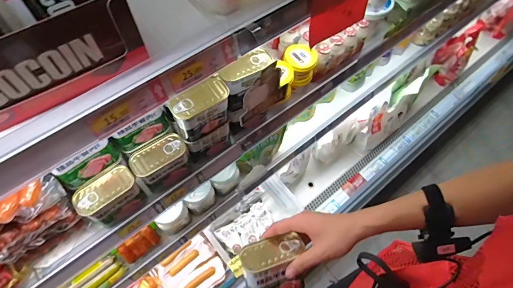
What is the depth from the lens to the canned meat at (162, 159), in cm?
59.5
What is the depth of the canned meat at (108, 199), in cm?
55.2
